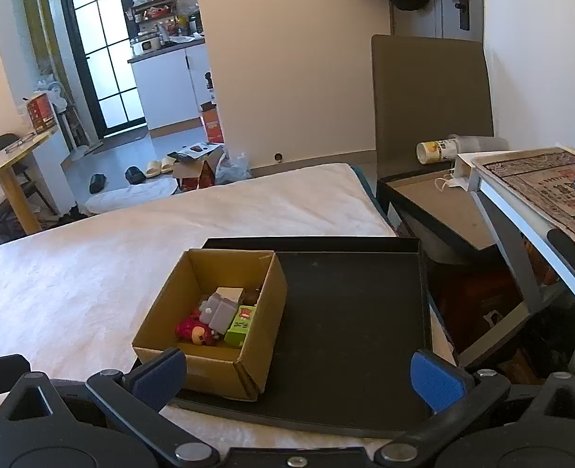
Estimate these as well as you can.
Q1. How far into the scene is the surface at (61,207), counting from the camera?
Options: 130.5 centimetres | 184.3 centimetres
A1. 184.3 centimetres

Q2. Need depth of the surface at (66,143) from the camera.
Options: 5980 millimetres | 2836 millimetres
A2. 2836 millimetres

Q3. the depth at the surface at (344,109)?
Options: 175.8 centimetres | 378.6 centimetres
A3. 175.8 centimetres

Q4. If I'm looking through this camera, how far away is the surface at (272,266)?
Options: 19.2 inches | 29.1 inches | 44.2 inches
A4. 19.2 inches

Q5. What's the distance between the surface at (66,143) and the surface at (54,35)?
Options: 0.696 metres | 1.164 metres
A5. 1.164 metres

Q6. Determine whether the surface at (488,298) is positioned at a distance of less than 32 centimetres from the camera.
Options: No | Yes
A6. No

